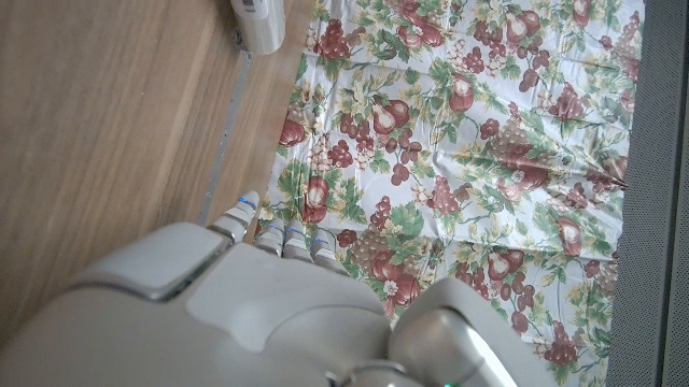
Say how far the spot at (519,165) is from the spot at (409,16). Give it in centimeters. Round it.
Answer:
43 centimeters
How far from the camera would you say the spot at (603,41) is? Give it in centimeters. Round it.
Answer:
62 centimeters
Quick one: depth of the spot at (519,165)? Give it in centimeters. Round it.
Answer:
58 centimeters
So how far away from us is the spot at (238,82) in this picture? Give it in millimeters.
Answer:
258 millimeters
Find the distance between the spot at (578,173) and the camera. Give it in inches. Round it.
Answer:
23 inches
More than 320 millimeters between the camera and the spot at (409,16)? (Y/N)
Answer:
Y
